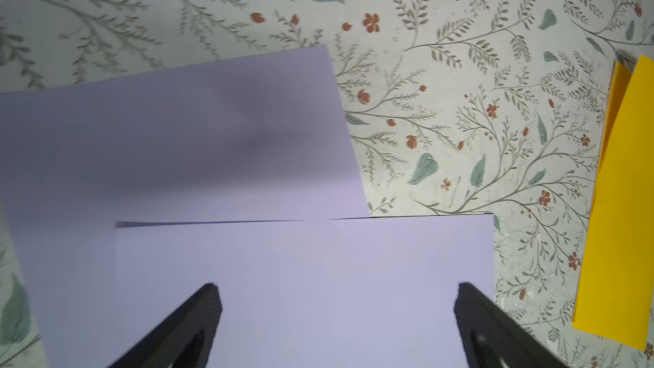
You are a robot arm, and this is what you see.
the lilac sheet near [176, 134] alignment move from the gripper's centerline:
Left: 106 millimetres, then up: 25 millimetres
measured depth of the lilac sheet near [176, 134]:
164 millimetres
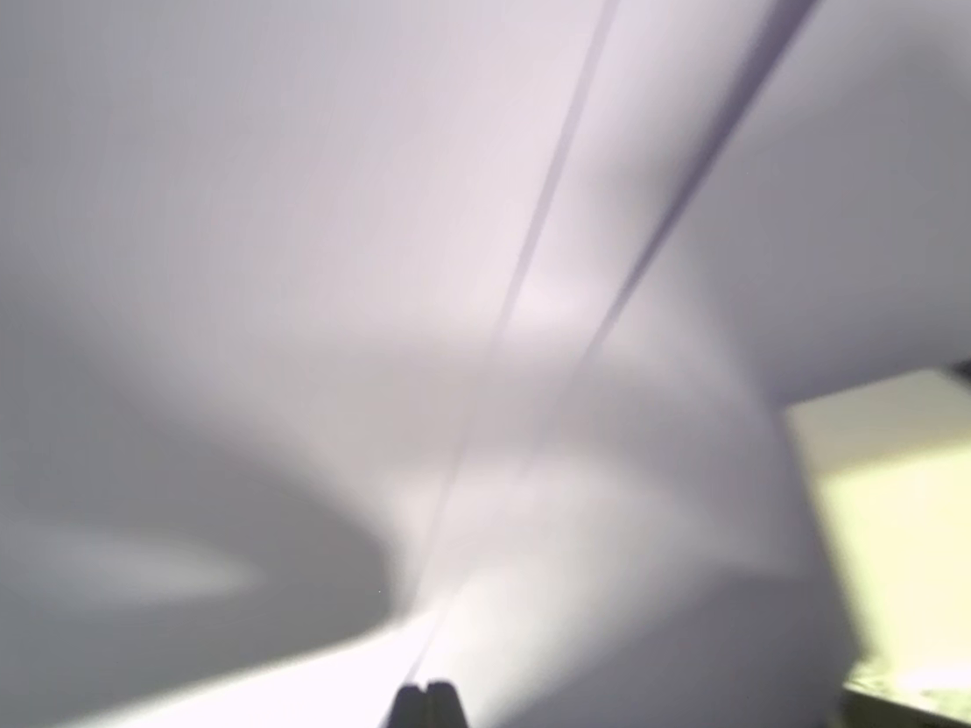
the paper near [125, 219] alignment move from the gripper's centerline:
Left: 32 millimetres, then up: 73 millimetres
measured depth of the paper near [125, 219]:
65 millimetres
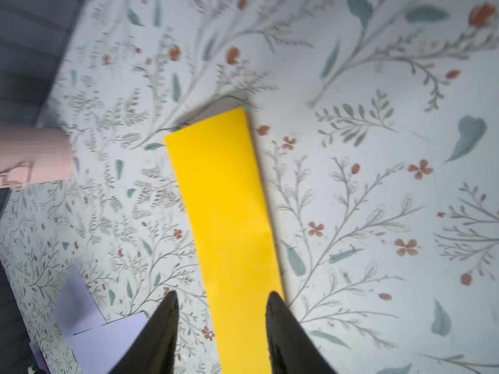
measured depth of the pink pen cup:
319 millimetres
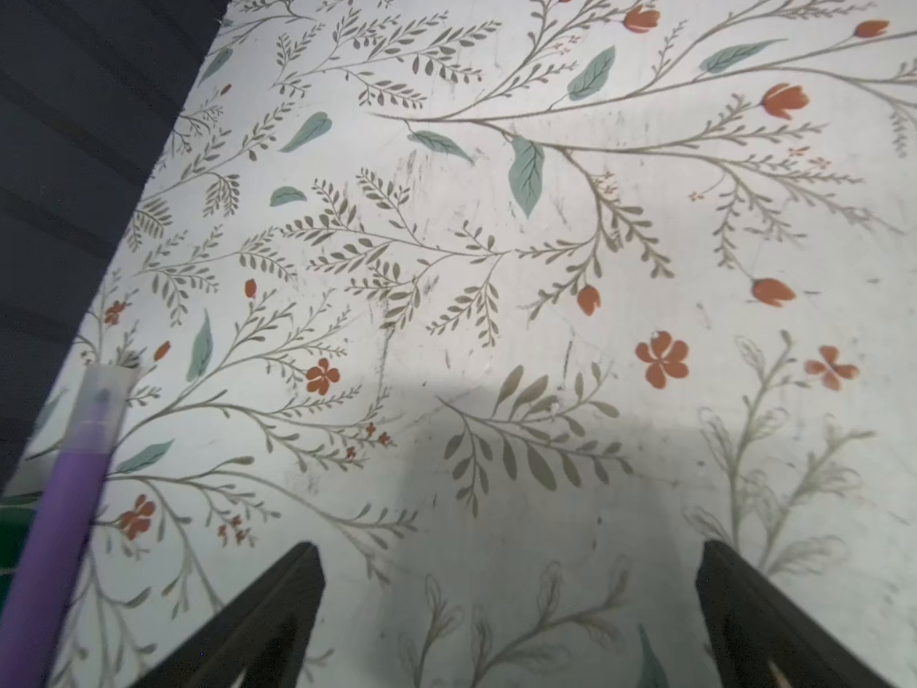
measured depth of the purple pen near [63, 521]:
158 millimetres
